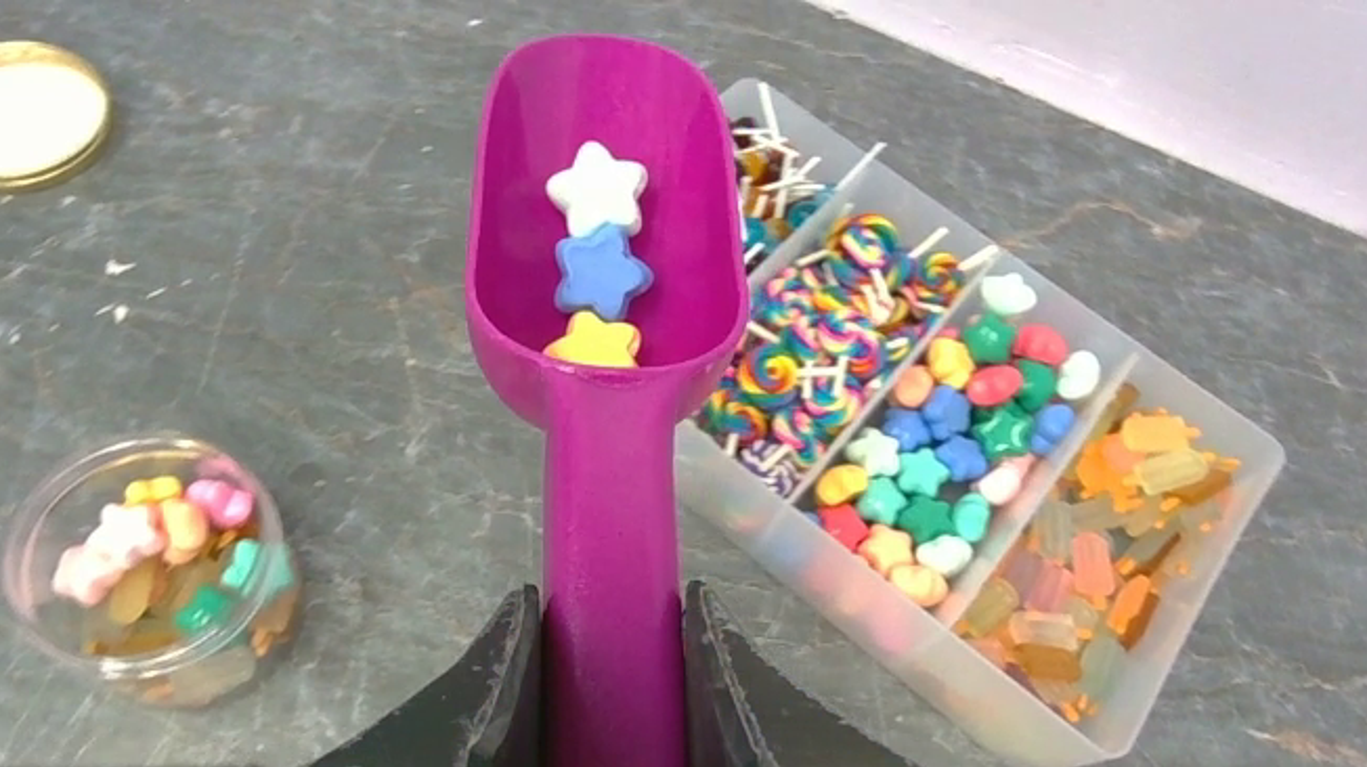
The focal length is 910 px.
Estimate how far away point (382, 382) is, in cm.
39.6
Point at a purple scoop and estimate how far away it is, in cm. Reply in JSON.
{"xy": [598, 89], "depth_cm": 22.8}
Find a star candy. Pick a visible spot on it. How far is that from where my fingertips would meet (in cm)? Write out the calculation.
Where the fingertips would meet: pixel (619, 608), depth ~ 15.0 cm
Star candy: pixel (592, 189), depth ~ 21.6 cm
Forward = object depth - fingertip depth = 21.6 - 15.0 = 6.6 cm
Right of the fingertips ~ -0.7 cm
Down from the fingertips ~ -9.2 cm
Straight-line distance = sqrt(forward**2 + right**2 + down**2) = sqrt(6.6**2 + (-0.7)**2 + (-9.2)**2) = 11.3 cm
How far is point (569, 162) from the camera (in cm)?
22.5
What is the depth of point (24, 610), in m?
0.29
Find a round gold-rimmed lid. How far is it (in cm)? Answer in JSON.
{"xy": [7, 116], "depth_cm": 42.4}
